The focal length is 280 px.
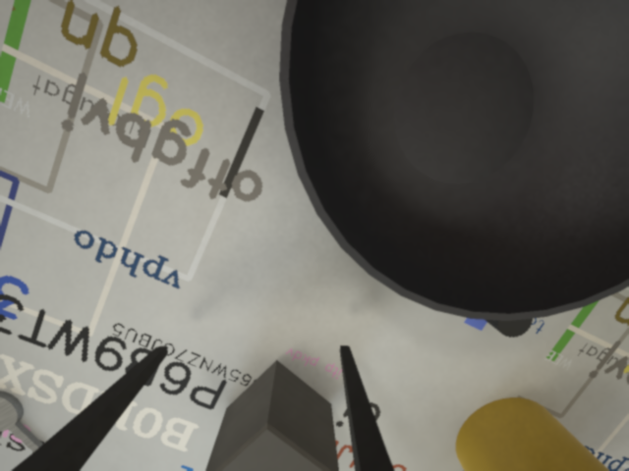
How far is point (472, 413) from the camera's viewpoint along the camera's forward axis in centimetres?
17.7

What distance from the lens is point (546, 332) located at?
167mm

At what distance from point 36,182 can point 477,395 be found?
275 millimetres

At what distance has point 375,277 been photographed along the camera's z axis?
0.334 feet

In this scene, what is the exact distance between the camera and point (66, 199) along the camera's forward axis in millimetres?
141

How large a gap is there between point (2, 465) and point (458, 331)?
11.57 inches

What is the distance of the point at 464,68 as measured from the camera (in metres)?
0.131

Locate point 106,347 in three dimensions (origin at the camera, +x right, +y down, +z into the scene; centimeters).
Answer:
(-11.9, 6.5, 15.9)

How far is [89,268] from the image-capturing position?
0.149 meters

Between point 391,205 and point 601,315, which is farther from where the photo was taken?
point 601,315

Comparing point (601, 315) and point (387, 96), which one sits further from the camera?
point (601, 315)

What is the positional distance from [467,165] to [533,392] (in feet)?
0.499

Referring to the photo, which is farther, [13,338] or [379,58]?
[13,338]

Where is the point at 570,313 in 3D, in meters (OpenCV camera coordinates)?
(0.152, 0.046, 0.164)

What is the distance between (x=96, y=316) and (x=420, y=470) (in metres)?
0.225

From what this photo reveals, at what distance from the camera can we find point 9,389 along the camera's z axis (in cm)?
16.2

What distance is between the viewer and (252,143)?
13.8 centimetres
